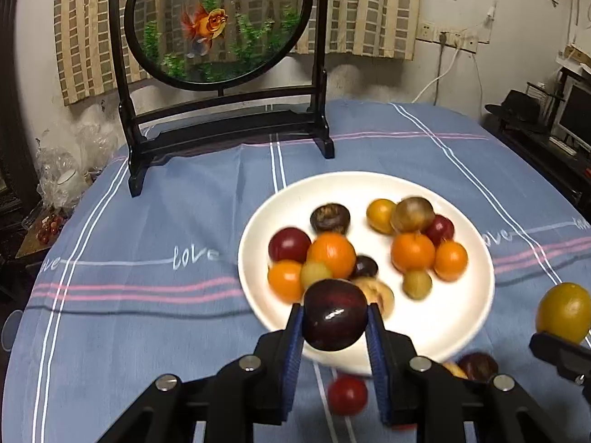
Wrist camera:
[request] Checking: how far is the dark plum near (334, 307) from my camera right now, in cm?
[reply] 11 centimeters.
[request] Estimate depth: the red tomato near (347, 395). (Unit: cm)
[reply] 18 centimeters.
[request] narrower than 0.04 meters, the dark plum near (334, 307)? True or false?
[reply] True.
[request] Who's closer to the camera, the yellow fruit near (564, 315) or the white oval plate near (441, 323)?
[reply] The yellow fruit.
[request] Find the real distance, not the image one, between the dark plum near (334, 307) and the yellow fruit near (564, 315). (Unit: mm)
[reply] 123 millimeters.
